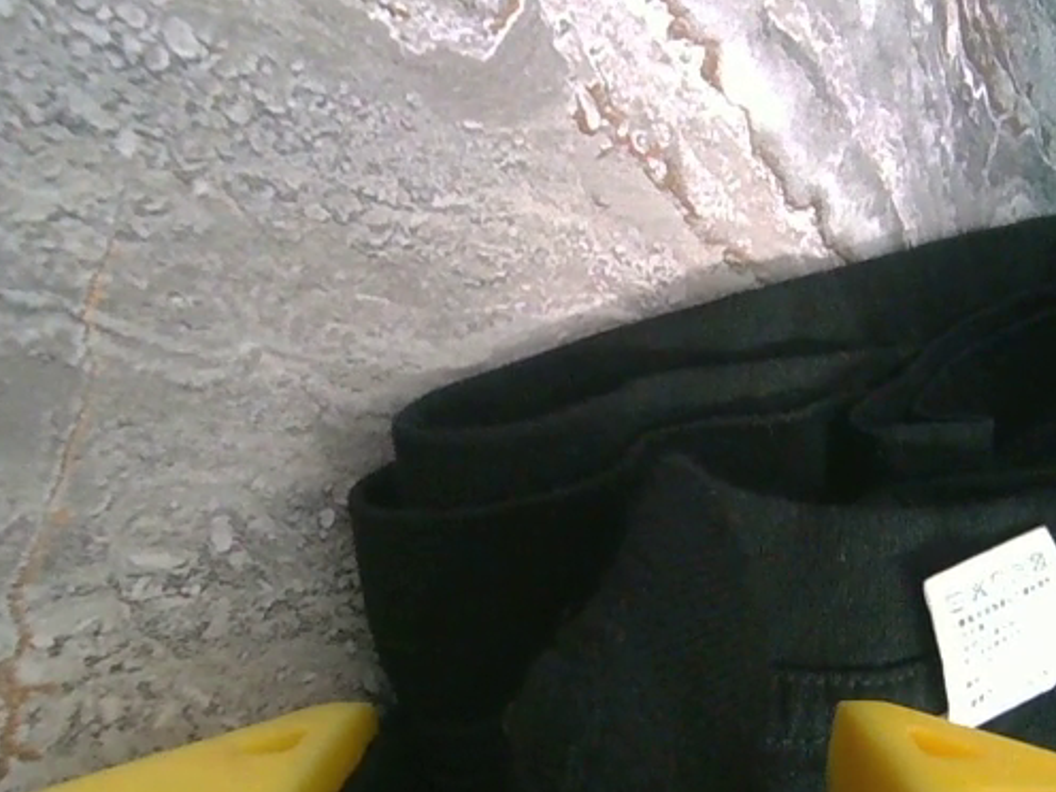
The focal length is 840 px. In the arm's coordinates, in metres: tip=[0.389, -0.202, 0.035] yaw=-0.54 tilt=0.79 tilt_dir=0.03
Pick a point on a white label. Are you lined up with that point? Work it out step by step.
White label: at (997, 605)
Going straight down, the gripper lands at: (605, 749)
Offset right in the image ≈ 0.054 m
Offset up in the image ≈ 0.010 m
Image right, in the arm's axes = (cos(yaw), sin(yaw)) = (cos(-0.54), sin(-0.54)) = (0.858, -0.514)
Image up, in the arm's axes = (-sin(yaw), cos(yaw)) = (0.514, 0.858)
Move = offset right × image right + offset up × image up = 0.054 × (0.858, -0.514) + 0.010 × (0.514, 0.858) = (0.051, -0.019) m
Goal = tip + move = (0.389, -0.202) + (0.051, -0.019) = (0.440, -0.221) m
Distance to move = √(0.051² + (-0.019)²) = 0.054 m
Lined up (within 0.02 m)? 0.054 ≥ 0.02, so no
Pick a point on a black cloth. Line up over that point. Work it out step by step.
Black cloth: at (652, 541)
Going straight down, the gripper lands at: (605, 749)
Offset right in the image ≈ 0.003 m
Offset up in the image ≈ 0.024 m
Image right, in the arm's axes = (cos(yaw), sin(yaw)) = (cos(-0.54), sin(-0.54)) = (0.858, -0.514)
Image up, in the arm's axes = (-sin(yaw), cos(yaw)) = (0.514, 0.858)
Move = offset right × image right + offset up × image up = 0.003 × (0.858, -0.514) + 0.024 × (0.514, 0.858) = (0.015, 0.019) m
Goal = tip + move = (0.389, -0.202) + (0.015, 0.019) = (0.404, -0.183) m
Distance to move = √(0.015² + 0.019²) = 0.024 m
Lined up to begin with (within 0.02 m)? 0.024 ≥ 0.02, so no
